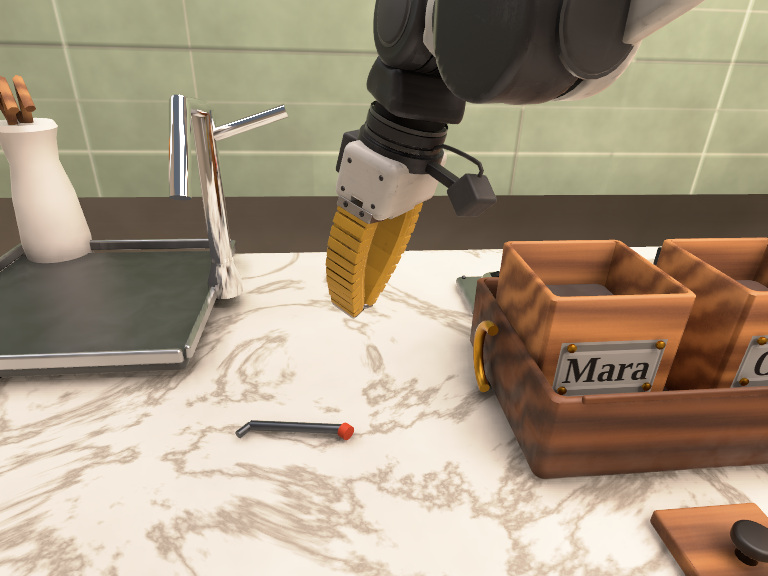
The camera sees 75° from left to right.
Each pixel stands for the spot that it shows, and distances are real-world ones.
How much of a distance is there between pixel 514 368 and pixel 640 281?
18.9 cm

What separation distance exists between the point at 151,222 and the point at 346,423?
81.59 inches

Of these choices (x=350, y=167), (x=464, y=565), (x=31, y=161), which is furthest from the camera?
(x=31, y=161)

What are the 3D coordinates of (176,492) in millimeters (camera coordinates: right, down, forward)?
(-212, 209, 507)

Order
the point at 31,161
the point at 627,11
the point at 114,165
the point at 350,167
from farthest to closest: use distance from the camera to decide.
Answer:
1. the point at 114,165
2. the point at 31,161
3. the point at 350,167
4. the point at 627,11

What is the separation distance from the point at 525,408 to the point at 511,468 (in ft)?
0.22

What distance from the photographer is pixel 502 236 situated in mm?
2535

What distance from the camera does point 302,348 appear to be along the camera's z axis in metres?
0.74

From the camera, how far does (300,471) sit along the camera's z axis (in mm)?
536

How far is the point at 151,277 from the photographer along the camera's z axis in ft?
2.92

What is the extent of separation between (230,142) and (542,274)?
941mm

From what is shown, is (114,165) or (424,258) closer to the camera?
(424,258)

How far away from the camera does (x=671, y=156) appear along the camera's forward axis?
1428 millimetres

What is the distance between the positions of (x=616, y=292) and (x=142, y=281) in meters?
0.77

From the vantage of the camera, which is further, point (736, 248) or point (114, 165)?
point (114, 165)

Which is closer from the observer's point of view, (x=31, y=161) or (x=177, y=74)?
(x=31, y=161)

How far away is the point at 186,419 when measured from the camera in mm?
602

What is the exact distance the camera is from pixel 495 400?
25.56 inches

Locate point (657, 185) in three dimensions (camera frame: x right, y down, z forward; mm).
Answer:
(808, -303, 1465)

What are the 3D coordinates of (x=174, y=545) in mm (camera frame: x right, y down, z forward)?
(-192, 236, 455)

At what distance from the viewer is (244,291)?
90.2cm

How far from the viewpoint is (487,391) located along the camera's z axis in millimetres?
665

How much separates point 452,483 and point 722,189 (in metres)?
1.44
